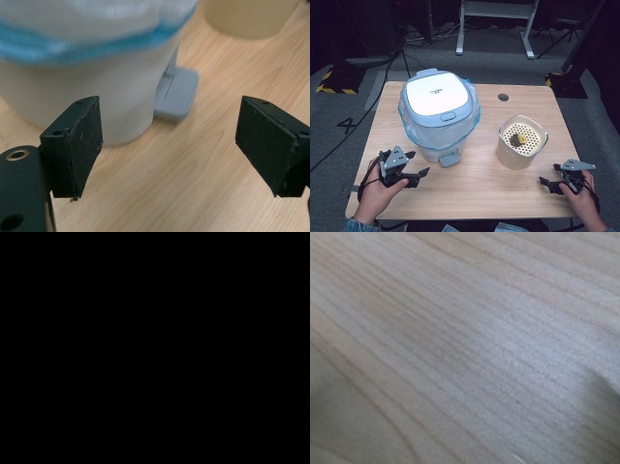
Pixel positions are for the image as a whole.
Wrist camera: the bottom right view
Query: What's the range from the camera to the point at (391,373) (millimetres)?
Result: ~104 mm
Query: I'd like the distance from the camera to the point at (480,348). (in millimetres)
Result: ~109 mm
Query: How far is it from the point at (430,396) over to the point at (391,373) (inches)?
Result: ~0.5 in
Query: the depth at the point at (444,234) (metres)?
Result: ~0.123 m
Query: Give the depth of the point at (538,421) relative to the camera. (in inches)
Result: ~4.1 in
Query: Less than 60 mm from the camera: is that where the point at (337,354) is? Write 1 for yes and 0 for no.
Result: 0
